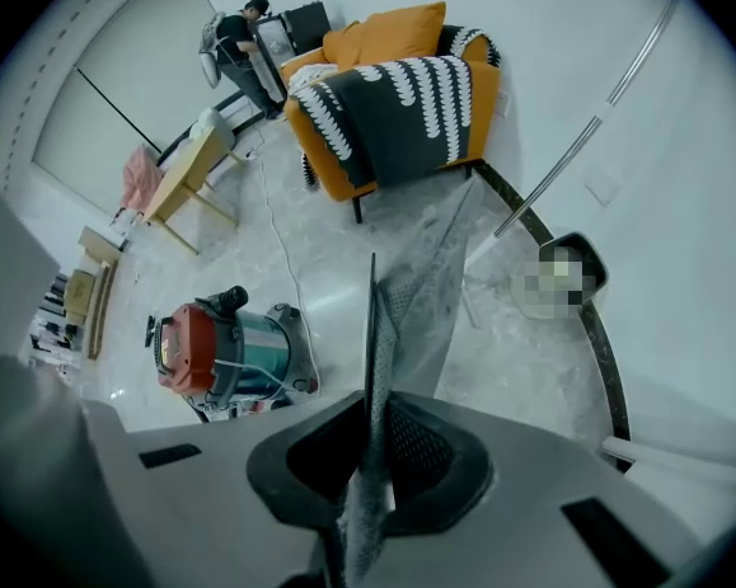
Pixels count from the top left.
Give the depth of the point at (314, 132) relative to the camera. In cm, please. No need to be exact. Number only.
44

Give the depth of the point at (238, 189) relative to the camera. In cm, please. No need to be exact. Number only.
127

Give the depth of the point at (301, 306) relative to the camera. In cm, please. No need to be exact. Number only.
79

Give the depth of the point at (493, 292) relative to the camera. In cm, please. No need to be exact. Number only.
64

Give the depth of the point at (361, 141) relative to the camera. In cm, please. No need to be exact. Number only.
47

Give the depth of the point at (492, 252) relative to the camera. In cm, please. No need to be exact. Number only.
69

